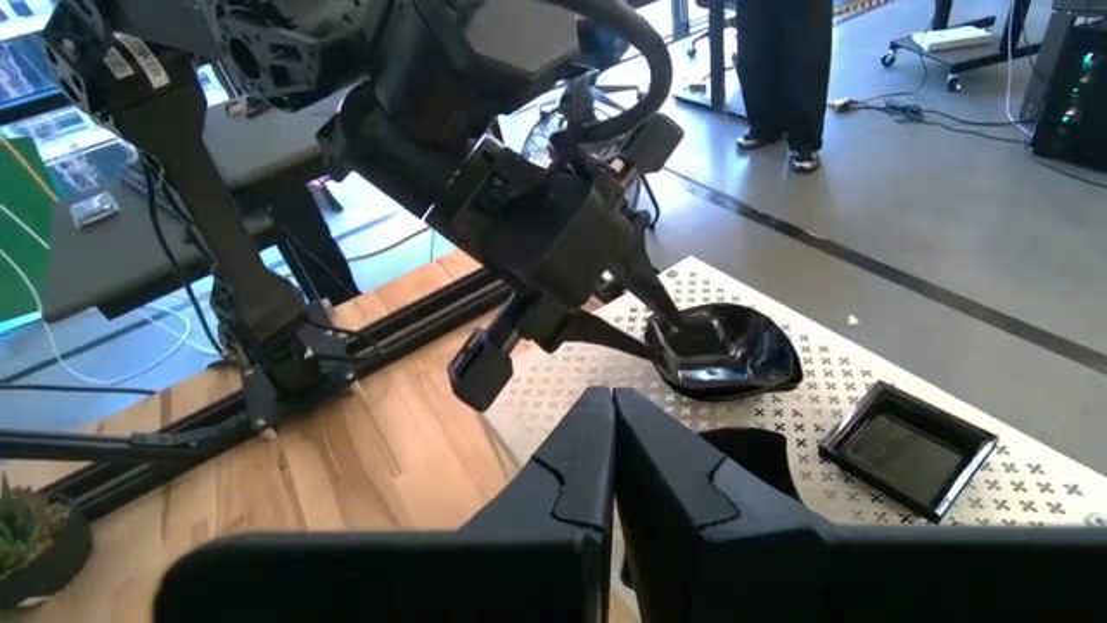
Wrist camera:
the black dish seen at (x=723, y=360) physical width (cm): 9
the black dish seen at (x=723, y=360) depth estimate (cm): 37
